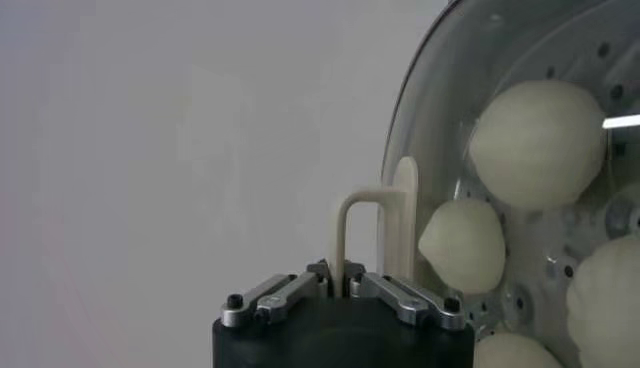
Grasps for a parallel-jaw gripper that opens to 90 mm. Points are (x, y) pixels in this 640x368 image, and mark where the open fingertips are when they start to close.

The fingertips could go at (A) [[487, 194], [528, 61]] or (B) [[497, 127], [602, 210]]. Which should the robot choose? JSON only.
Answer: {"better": "B", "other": "slips"}

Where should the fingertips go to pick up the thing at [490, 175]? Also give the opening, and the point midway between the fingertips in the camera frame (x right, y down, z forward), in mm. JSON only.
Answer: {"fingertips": [[511, 214], [580, 73]], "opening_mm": 87, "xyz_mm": [125, -19, 186]}

